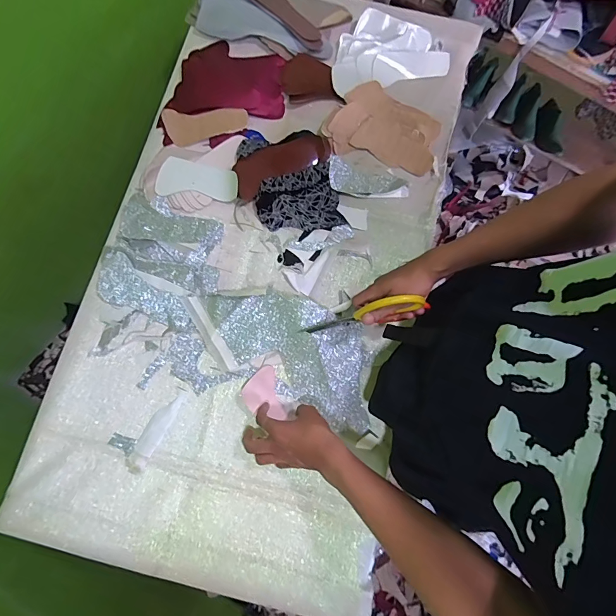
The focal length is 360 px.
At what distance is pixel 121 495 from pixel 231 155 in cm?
63.3

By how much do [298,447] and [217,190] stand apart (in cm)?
49.0

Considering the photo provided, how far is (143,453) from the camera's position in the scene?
617mm

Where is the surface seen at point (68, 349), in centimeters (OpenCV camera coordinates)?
(-42.8, 7.4, 64.8)

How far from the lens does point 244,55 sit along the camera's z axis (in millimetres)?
781

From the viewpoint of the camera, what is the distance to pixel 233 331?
0.649 metres

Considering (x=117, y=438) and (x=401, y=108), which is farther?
(x=401, y=108)

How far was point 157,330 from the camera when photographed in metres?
0.656

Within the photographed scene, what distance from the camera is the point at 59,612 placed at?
0.706 m

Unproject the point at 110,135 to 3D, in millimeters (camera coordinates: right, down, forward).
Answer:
(-606, -529, 1111)

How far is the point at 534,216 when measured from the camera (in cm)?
41.2

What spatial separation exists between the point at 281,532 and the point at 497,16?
127.9cm

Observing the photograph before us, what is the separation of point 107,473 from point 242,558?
26.1 centimetres

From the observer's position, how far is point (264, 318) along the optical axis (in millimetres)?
646

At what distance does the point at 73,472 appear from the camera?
1.958ft

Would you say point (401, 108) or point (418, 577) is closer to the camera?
point (418, 577)

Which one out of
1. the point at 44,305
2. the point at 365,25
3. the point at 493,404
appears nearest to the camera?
the point at 493,404

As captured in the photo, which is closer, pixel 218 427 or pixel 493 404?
pixel 493 404

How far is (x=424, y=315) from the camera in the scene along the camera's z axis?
524 millimetres

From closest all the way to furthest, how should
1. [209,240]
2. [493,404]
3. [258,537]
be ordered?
[493,404] → [258,537] → [209,240]

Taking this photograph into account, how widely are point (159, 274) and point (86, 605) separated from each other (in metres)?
0.723

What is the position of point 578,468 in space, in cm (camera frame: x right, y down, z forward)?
(18.0, 10.7, 24.1)

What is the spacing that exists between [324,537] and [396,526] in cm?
24.6
